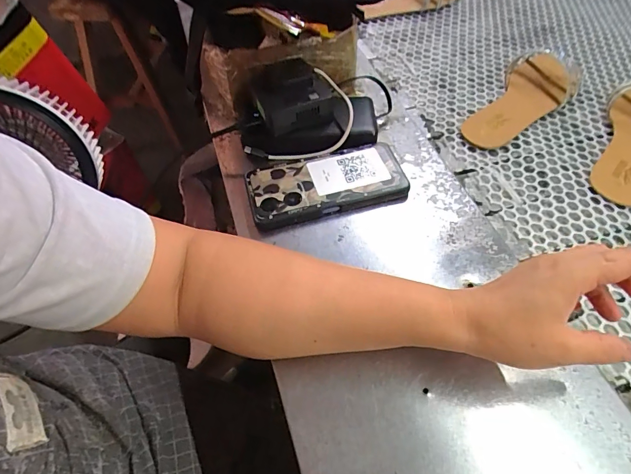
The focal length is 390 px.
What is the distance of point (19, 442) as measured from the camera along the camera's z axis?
0.224 metres

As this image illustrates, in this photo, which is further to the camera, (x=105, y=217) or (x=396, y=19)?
(x=396, y=19)

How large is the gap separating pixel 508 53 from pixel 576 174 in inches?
10.13

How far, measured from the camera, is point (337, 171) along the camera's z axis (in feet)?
1.359

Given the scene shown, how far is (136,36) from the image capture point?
4.079 feet

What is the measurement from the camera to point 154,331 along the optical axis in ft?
0.982

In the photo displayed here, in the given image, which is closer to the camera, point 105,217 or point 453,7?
point 105,217

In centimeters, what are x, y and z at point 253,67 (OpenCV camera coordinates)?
(-6.8, -18.5, 42.6)

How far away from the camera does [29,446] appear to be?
233mm

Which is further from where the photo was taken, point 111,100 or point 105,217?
point 111,100

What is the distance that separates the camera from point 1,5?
0.779 metres

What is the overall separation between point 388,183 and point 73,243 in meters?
0.281

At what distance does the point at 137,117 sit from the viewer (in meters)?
1.485

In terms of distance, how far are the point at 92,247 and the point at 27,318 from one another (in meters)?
0.055

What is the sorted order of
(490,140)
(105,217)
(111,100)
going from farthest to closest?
1. (111,100)
2. (490,140)
3. (105,217)

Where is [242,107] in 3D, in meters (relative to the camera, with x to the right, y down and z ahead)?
(-0.086, -0.153, 0.461)

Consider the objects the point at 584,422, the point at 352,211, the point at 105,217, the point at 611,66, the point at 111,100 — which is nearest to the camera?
the point at 105,217

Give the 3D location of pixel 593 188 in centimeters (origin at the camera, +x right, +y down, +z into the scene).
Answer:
(31.7, -5.5, 43.7)

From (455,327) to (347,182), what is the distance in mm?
197

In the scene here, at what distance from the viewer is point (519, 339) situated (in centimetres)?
24.3

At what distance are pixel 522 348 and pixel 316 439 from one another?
155mm

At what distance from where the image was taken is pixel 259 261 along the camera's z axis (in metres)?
0.296

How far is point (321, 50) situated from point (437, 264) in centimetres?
27.0
